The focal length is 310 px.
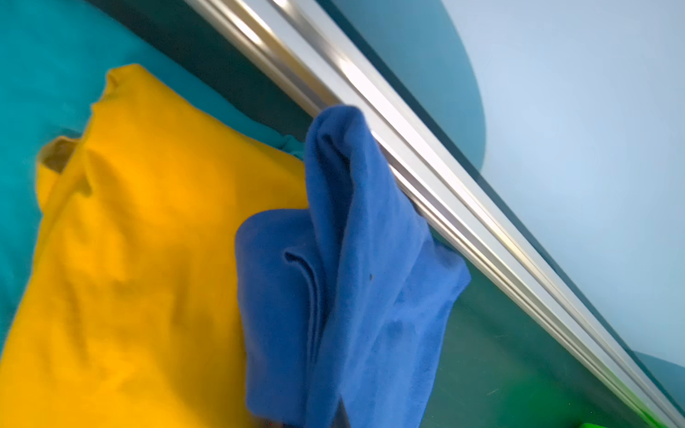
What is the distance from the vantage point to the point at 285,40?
0.144m

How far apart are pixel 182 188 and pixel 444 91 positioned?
17.1 centimetres

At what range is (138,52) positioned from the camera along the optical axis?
166 millimetres

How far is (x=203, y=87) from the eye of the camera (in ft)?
0.610

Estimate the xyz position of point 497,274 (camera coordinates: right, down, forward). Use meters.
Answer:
(0.130, 0.048, 0.277)

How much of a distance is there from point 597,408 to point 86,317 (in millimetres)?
732

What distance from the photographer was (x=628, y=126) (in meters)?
0.199

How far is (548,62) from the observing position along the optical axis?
0.176 m

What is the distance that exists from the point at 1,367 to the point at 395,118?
225 millimetres

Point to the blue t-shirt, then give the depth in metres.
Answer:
(351,284), 0.101 metres

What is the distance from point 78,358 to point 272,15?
0.576ft

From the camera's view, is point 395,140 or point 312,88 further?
point 395,140

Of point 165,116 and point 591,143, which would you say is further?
point 591,143

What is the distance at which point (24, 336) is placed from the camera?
12.8 centimetres

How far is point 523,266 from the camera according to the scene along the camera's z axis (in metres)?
0.274

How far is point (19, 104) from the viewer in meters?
0.142

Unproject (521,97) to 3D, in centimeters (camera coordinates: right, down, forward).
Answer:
(10.8, -6.7, 19.9)
